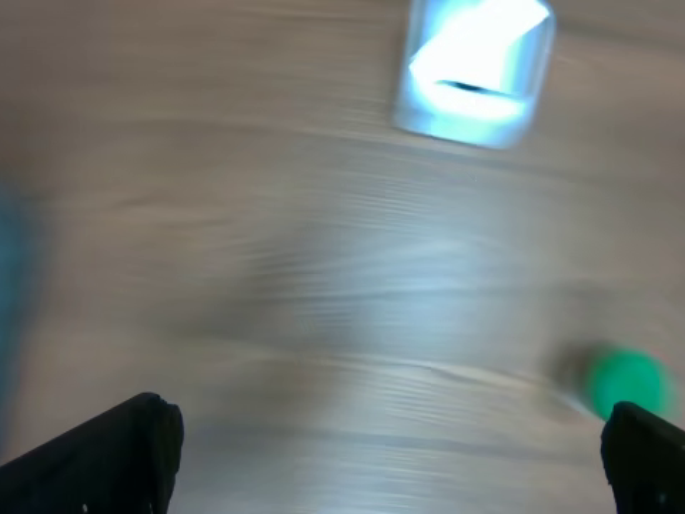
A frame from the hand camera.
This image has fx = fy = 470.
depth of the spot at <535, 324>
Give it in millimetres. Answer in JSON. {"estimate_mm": 451}
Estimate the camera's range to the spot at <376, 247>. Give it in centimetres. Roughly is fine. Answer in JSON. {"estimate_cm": 46}
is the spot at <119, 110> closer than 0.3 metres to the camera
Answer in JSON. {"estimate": false}
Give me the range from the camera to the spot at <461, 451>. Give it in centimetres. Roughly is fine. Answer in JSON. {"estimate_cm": 44}
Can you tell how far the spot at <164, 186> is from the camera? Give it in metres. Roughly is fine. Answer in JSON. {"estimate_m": 0.46}
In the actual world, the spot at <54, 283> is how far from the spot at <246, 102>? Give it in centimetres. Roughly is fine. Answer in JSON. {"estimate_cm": 24}
